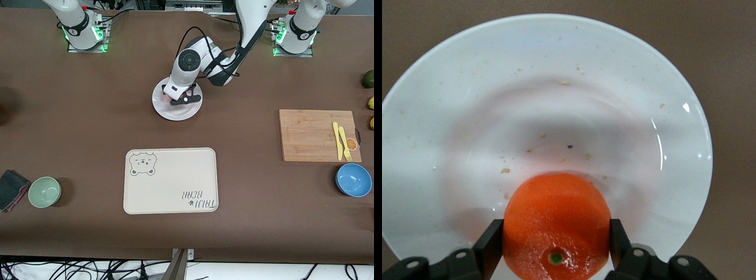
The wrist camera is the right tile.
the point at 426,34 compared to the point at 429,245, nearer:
The point at 426,34.
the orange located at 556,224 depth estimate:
12.6 cm.
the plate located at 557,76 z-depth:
14.2 cm.
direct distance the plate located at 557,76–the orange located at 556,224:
8.9 cm.
